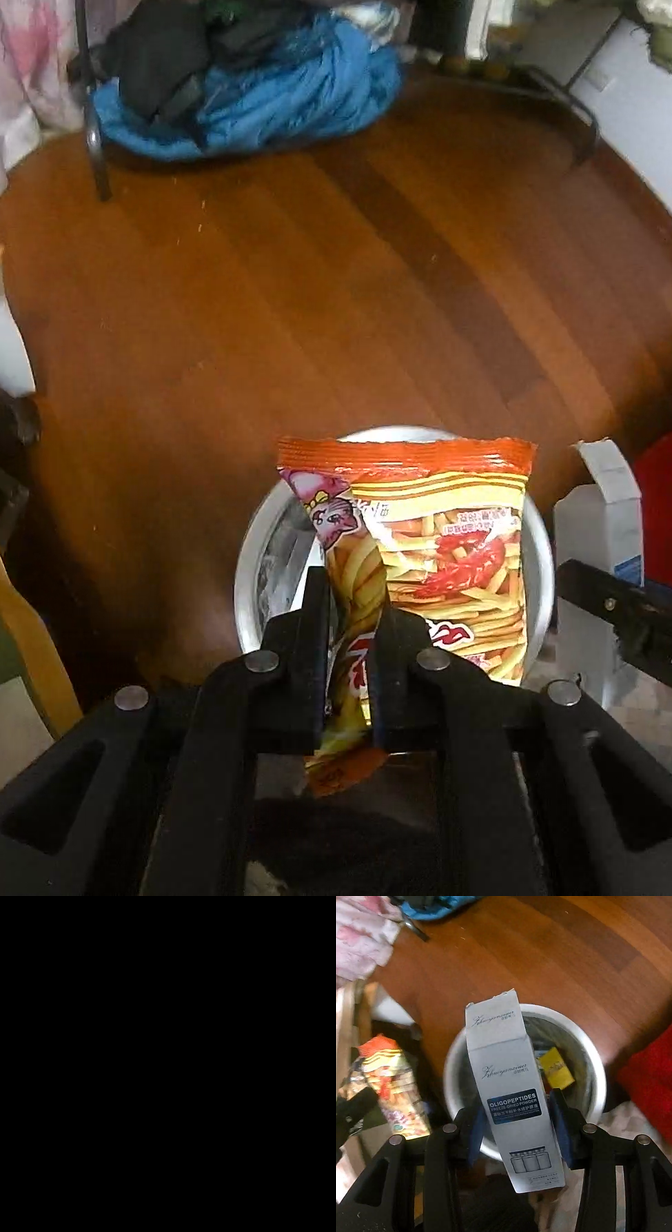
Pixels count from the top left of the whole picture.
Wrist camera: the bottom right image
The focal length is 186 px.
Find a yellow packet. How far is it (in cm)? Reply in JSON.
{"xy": [555, 1068], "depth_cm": 40.9}
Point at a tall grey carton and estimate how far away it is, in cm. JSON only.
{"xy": [512, 1082], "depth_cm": 9.6}
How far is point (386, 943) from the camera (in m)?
0.746
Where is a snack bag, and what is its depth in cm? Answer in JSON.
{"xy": [392, 1082], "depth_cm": 10.6}
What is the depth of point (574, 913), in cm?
51.8
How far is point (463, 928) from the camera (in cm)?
64.5
